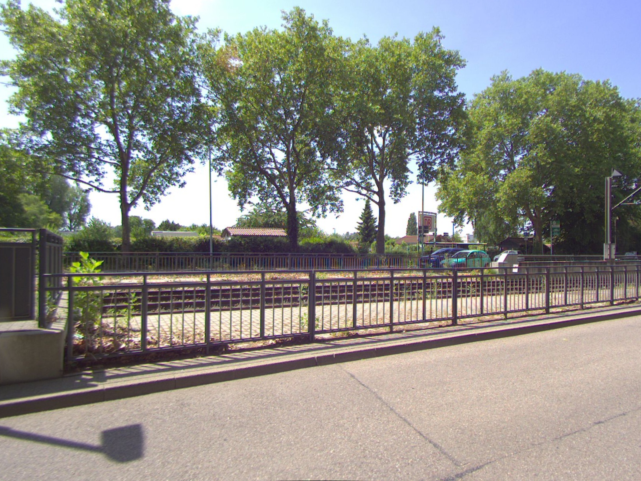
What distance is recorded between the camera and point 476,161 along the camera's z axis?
50.5 metres

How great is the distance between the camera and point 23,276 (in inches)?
151

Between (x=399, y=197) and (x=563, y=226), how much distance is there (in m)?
27.0

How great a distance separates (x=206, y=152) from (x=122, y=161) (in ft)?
26.0

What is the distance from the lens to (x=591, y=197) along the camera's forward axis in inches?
1867

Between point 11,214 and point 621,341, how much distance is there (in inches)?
3141

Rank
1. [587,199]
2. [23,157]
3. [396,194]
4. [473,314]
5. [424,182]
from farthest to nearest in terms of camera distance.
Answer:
[587,199] → [396,194] → [424,182] → [23,157] → [473,314]

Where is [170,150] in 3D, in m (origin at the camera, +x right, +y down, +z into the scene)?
(-10.57, -6.10, 27.88)

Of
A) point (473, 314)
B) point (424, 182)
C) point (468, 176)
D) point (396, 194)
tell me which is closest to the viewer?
point (473, 314)

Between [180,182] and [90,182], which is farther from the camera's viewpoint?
[180,182]

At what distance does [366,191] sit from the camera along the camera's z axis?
1614 inches

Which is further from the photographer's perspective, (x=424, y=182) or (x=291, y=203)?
(x=424, y=182)

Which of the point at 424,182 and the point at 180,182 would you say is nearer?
the point at 180,182

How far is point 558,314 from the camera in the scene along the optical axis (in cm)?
801

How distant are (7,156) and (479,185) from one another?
139ft

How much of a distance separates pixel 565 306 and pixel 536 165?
47.5 meters

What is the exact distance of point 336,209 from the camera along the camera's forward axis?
41.1m

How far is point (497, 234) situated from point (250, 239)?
5260 centimetres

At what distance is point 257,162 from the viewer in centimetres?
3062

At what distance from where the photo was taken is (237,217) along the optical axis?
49.8 metres

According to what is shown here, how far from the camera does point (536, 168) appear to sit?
49672 mm

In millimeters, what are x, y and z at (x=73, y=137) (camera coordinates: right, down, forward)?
(-13719, -5500, 22011)

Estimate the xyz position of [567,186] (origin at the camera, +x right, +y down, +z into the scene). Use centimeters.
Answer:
(3259, -685, 5188)
